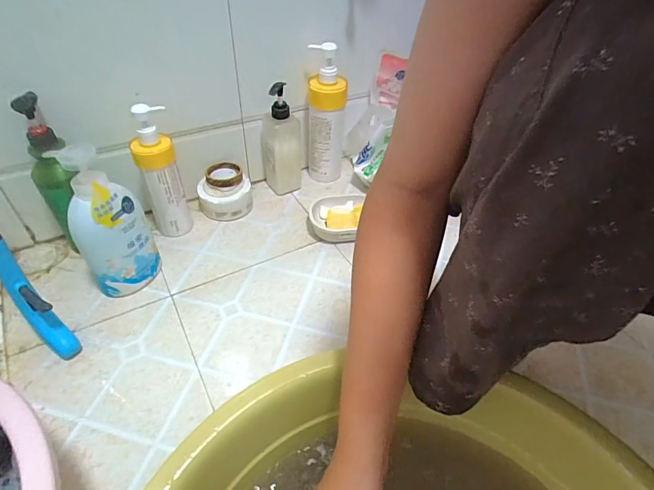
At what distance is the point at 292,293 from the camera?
673 mm

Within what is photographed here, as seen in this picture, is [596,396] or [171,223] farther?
[171,223]

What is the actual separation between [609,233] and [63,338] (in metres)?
0.640

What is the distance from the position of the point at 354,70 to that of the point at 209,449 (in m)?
0.990

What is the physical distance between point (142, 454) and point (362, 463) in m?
0.327

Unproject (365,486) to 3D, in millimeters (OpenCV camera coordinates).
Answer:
(28, 175, 291)

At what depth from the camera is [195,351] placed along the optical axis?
59.0cm

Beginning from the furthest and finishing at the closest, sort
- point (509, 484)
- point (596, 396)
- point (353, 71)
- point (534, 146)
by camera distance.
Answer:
point (353, 71)
point (596, 396)
point (509, 484)
point (534, 146)

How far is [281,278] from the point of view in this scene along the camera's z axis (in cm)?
69.8

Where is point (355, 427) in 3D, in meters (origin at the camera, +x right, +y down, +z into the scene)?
(0.021, 0.137, 0.300)

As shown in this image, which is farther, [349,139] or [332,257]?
[349,139]

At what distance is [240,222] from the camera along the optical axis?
80.1cm

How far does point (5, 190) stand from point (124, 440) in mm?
456

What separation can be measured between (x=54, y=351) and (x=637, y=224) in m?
0.679

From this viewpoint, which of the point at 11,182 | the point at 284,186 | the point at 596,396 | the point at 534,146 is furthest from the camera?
the point at 284,186

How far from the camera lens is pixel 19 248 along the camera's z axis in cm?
72.6

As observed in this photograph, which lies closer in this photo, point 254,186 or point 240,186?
point 240,186

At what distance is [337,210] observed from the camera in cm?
80.4

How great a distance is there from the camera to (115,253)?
0.597 m

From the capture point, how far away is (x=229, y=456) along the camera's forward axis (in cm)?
34.8

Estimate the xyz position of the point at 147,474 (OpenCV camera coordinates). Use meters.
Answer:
(-0.210, 0.268, 0.470)

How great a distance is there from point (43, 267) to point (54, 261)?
19mm

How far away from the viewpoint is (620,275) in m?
0.215
